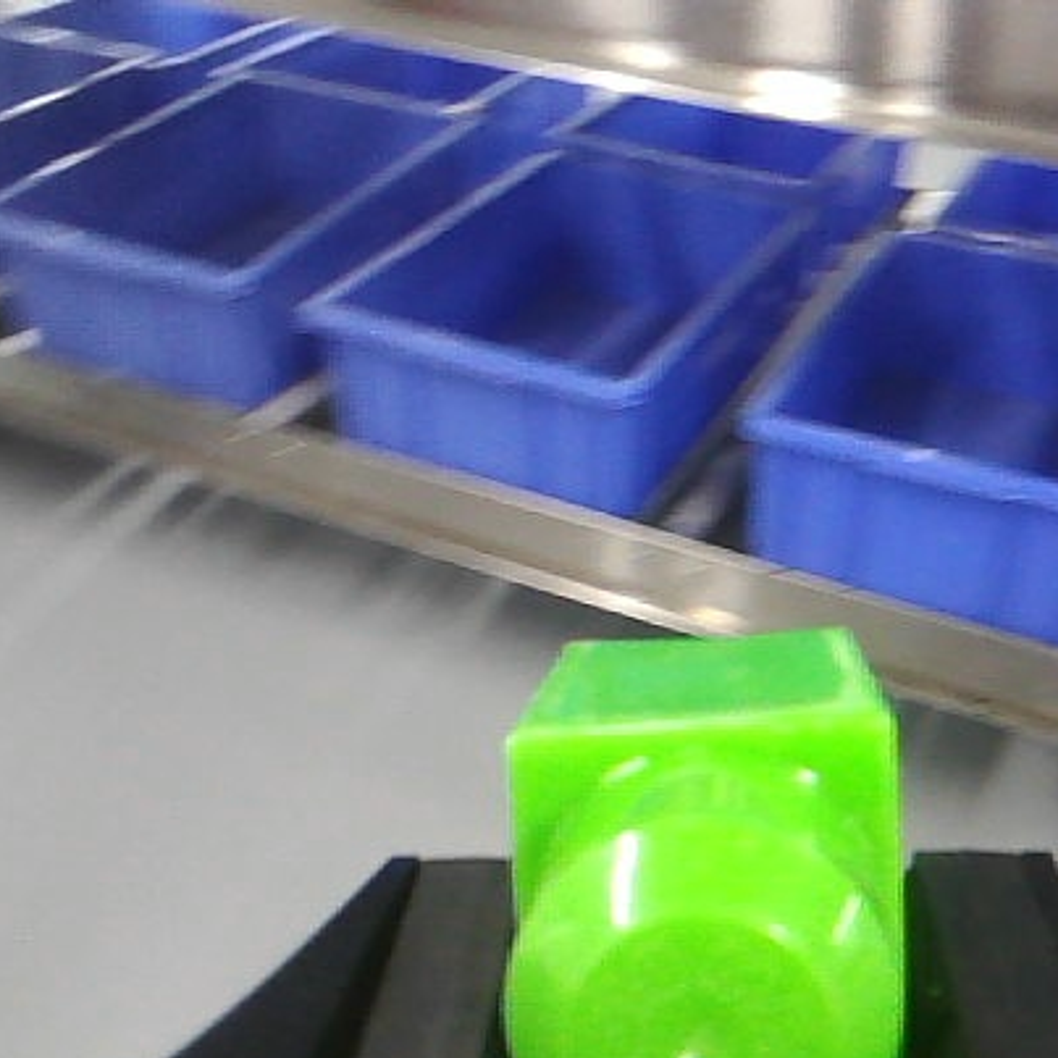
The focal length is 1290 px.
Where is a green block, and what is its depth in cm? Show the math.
Location: (710, 841)
Endpoints: (510, 945), (904, 945)
Size in pixels = 904 − 510 = 394 px
Physical size ≈ 2.9 cm
Distance from the camera = focal length × physical size / size in pixels = 1290 × 2.9 / 394 = 9.5 cm
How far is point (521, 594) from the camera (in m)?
1.665
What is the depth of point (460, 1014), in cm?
9.5
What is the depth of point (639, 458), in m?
1.191
